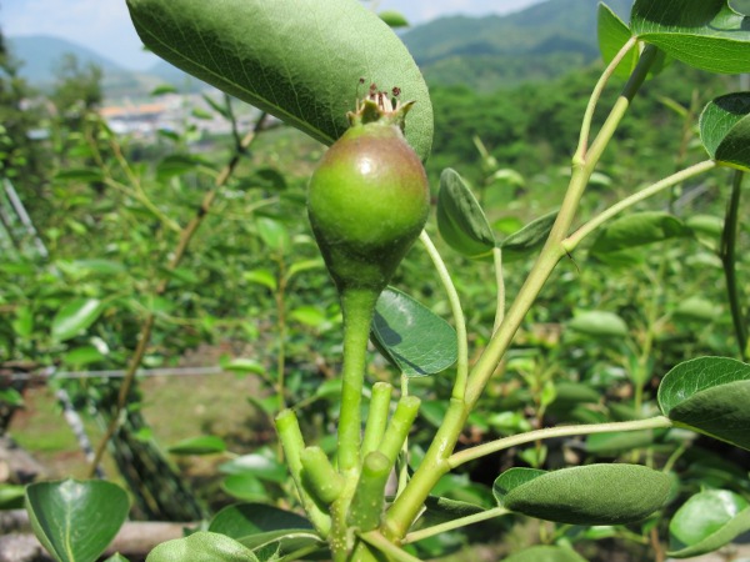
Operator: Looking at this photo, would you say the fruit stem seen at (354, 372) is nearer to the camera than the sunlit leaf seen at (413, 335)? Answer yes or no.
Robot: yes
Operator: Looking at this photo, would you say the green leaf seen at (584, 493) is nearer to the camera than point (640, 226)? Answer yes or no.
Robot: yes
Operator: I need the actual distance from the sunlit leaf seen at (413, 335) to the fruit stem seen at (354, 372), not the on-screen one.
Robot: 44 millimeters
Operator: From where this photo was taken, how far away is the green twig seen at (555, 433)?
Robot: 155 millimeters
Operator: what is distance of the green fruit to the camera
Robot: 136 millimeters
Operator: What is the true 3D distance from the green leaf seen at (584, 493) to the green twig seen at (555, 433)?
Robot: 12 millimeters
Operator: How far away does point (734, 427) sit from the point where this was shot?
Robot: 148 millimeters
